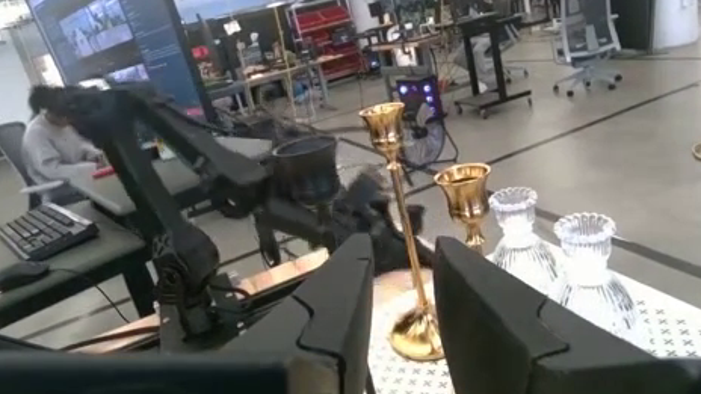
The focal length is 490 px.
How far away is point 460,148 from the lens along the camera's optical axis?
4.068 metres

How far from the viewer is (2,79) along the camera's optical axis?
4.735 m

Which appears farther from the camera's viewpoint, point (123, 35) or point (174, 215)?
point (123, 35)

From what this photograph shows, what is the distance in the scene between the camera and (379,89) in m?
5.333

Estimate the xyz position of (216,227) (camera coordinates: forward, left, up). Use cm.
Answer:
(351.4, 94.9, -21.1)

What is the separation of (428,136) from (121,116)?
11.342ft

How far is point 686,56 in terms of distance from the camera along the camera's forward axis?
5.018m

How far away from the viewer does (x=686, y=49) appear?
520.2cm

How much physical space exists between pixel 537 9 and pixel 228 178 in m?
5.620

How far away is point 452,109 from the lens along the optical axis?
5.054 metres

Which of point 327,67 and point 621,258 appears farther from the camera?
point 327,67

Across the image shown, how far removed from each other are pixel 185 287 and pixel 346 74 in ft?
16.056

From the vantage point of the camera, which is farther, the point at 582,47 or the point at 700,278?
the point at 582,47

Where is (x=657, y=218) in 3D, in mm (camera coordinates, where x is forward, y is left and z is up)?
(2410, -1528, -104)

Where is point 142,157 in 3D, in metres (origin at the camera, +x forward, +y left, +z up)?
(0.674, 0.285, 0.054)

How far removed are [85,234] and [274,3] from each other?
4.452 metres

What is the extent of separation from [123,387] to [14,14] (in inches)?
230.77

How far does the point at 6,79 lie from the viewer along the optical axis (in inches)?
187.02

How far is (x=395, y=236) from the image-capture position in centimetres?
58.4

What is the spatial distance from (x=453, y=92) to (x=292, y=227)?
196.36 inches

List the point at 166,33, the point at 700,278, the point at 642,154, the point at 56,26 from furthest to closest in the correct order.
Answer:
the point at 642,154, the point at 700,278, the point at 56,26, the point at 166,33

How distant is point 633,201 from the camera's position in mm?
2604

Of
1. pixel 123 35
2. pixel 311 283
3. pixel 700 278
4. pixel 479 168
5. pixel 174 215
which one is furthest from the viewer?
pixel 700 278
